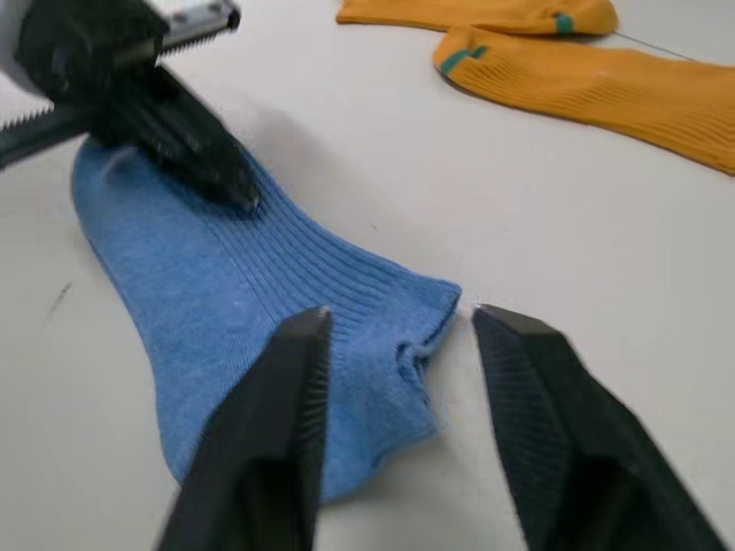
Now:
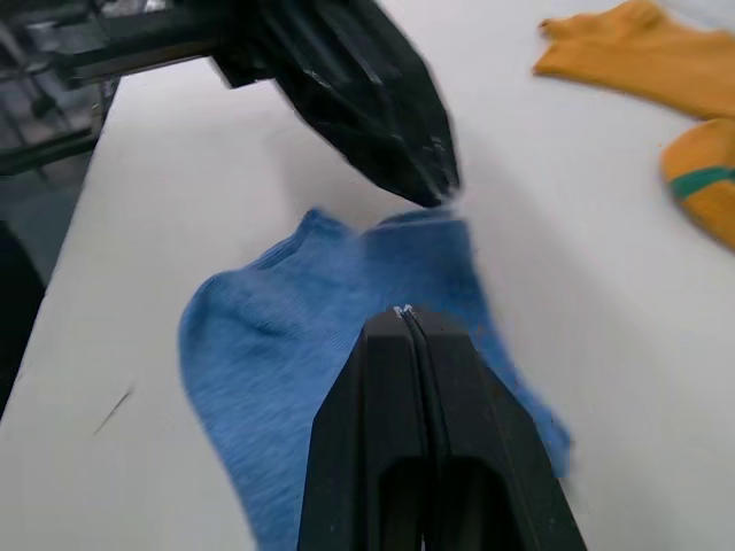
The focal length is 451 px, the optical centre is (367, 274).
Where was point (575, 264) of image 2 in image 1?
[388, 124]
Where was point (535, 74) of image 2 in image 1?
[339, 22]
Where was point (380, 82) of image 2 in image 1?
moved
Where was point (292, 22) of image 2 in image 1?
moved
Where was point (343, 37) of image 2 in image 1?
moved
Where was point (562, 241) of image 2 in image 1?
[377, 114]
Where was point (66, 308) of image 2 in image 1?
out of view
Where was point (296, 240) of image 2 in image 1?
hidden
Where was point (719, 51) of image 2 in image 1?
out of view
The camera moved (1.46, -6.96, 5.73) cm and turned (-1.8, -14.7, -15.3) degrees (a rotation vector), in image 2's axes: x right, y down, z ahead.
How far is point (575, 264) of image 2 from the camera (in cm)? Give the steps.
Same point in image 1: (388, 124)
Lens distortion: small
With the camera's turn undone = (388, 124) rotated by (1.8, 14.7, 15.3) degrees = (552, 127)
Parallax in y = 127 − 264 = -137 px
Pixels from centre = 127 − 274 = -147 px
Depth = (focal length × move down − pixels from centre × move ahead) / parallax = (451 × (-6.96) − (-147) × 5.73) / (-137) = (-3138.96 − (-842.31)) / (-137) = -2296.65 / (-137) = 16.8 cm
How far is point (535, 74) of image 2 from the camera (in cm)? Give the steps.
Same point in image 1: (339, 22)
Lens distortion: small
With the camera's turn undone = (339, 22) rotated by (1.8, 14.7, 15.3) degrees = (529, 11)
Parallax in y = 11 − 74 = -63 px
Pixels from centre = 11 − 274 = -263 px
Depth = (focal length × move down − pixels from centre × move ahead) / parallax = (451 × (-6.96) − (-263) × 5.73) / (-63) = (-3138.96 − (-1506.99)) / (-63) = -1631.97 / (-63) = 25.9 cm
